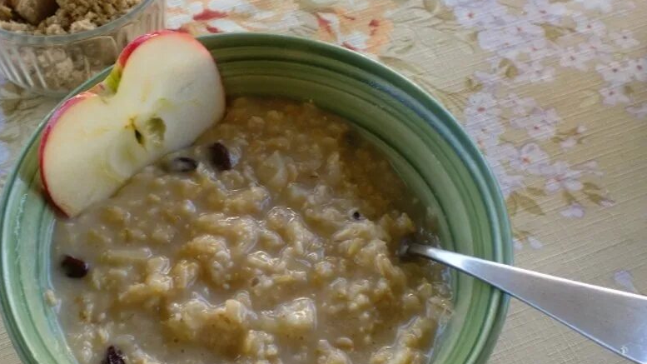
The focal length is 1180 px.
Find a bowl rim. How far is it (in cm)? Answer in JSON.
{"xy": [73, 35], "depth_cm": 45.1}
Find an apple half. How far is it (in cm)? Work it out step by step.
Pixel: (129, 118)
Endpoints: (46, 190), (209, 53)
Span in the image = √((209 − 46)² + (190 − 53)²) = 213 px
Actual span ≈ 7.3 cm
Distance = focal length × actual span ÷ span in the image = 1180 × 7.3 ÷ 213 = 40.4 cm
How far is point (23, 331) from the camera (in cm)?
35.4
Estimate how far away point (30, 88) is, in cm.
47.7
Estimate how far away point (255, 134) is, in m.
0.427
